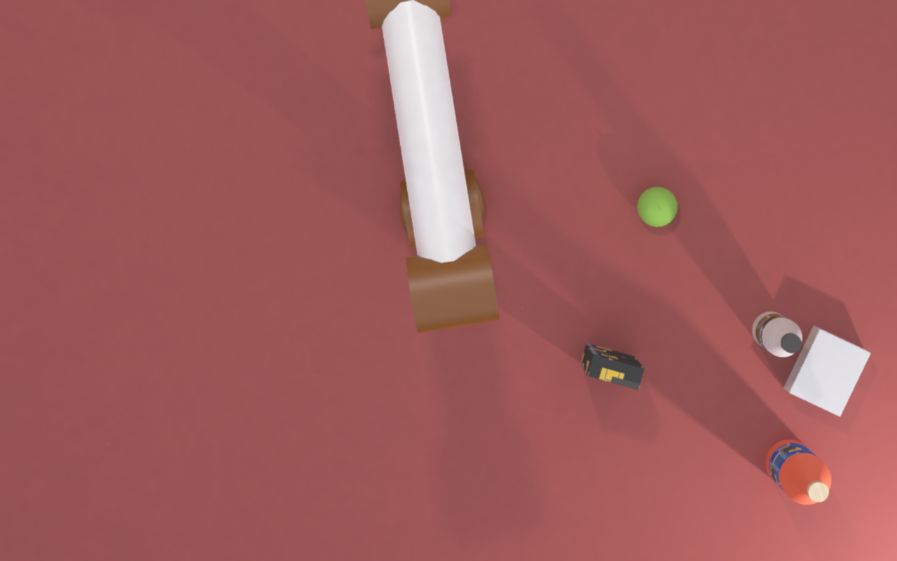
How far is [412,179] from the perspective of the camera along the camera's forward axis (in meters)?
3.147

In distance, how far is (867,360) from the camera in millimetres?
3680

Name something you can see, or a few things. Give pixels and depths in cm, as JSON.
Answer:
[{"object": "bottle", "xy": [798, 472], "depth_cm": 353.8}]

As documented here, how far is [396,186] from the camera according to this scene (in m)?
3.724

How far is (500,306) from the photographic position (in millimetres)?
3737

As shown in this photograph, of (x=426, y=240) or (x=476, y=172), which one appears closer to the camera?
(x=426, y=240)

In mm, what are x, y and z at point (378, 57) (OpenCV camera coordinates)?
(-112, -360, 3709)

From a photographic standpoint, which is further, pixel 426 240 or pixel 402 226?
pixel 402 226

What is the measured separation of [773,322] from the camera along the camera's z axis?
3.599m

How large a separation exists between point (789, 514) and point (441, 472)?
0.572 m

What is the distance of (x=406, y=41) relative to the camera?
3.156 meters

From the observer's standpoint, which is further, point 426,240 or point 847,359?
point 847,359

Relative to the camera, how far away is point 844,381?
12.080ft

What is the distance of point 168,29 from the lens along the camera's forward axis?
12.159ft

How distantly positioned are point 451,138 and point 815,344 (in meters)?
0.838

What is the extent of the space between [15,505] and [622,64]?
1.220 m

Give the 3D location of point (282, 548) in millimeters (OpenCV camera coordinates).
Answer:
(-272, 438, 3764)

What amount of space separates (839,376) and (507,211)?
59.3 cm
